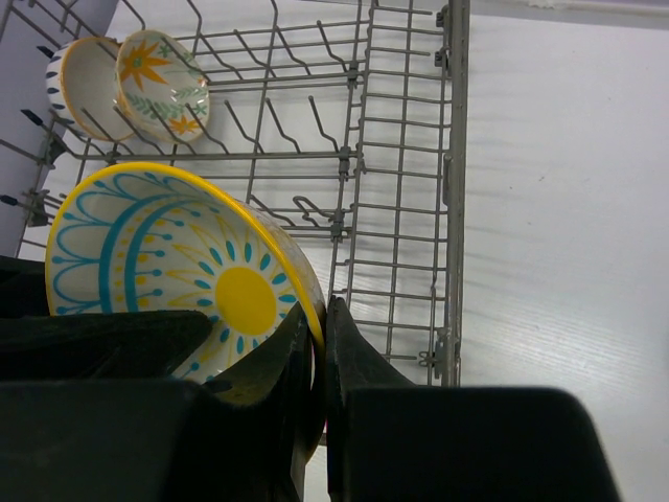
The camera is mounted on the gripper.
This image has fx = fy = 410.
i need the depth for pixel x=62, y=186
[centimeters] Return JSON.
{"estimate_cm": 52}
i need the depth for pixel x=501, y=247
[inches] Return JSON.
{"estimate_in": 17}
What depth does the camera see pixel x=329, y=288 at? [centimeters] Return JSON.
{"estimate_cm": 43}
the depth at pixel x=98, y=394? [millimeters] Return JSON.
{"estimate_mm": 33}
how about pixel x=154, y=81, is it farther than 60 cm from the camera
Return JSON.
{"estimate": false}
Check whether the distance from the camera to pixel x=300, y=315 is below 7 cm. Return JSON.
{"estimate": false}
